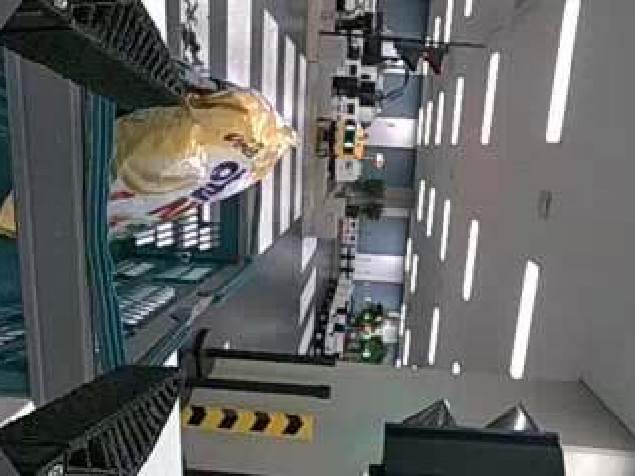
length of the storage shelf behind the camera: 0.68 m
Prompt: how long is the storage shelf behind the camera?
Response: 0.68 m

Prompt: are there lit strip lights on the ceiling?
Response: yes, there are lots of long white lights glowing up there.

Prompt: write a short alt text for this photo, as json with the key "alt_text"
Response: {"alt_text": "sideways view of a shiny yellow bag by a teal crate in a large, brightly lit room"}

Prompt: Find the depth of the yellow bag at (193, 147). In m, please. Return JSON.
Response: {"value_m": 0.33}

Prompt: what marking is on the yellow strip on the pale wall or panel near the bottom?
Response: it has a row of black arrow-like chevrons.

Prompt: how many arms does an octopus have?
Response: an octopus has eight arms.

